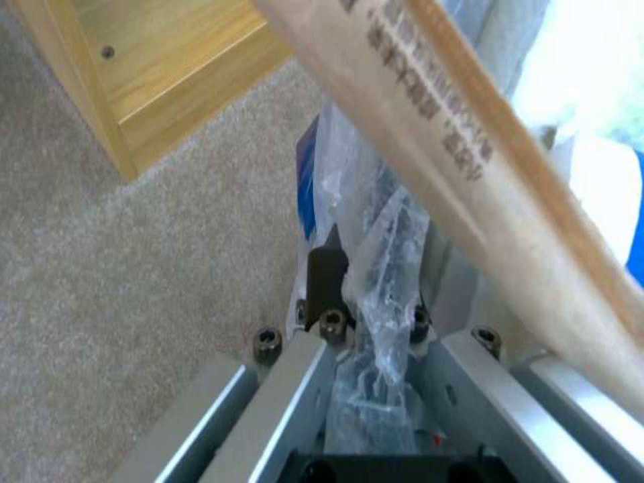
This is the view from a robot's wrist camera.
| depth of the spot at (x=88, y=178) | 0.422 meters. |
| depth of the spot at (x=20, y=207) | 0.393 meters. |
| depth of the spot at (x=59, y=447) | 0.339 meters. |
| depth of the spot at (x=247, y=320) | 0.422 meters. |
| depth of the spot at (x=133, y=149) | 0.400 meters. |
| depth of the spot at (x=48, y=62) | 0.433 meters. |
